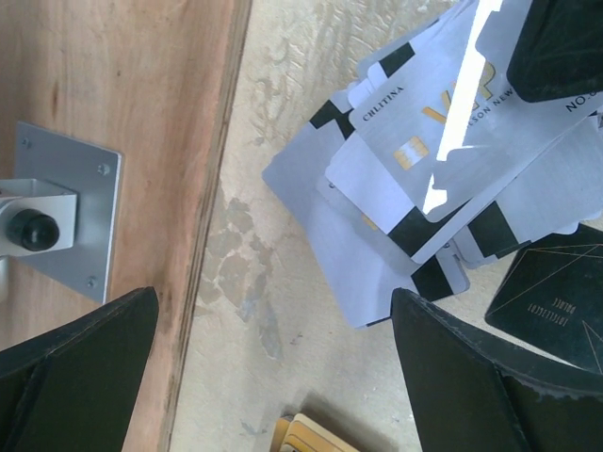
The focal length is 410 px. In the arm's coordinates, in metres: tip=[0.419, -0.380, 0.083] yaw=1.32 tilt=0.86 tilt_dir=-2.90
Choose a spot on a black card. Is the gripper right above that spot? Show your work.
Black card: pixel (591, 300)
Spot straight below the gripper: (317, 274)
Gap right in the picture ≈ 0.106 m
Gap up in the picture ≈ -0.004 m
Picture right, in the arm's axes = (cos(yaw), sin(yaw)) = (cos(1.32), sin(1.32)) = (0.248, 0.969)
Picture up, in the arm's axes = (-sin(yaw), cos(yaw)) = (-0.969, 0.248)
Move = gap right * picture right + gap up * picture up = 0.106 * (0.248, 0.969) + (-0.004) * (-0.969, 0.248) = (0.030, 0.102) m
Target = tip + move = (0.419, -0.380) + (0.030, 0.102) = (0.449, -0.278) m
Distance to move = sqrt(0.030^2 + 0.102^2) = 0.106 m
Lined up (within 0.02 m)? 0.106 >= 0.02, so no
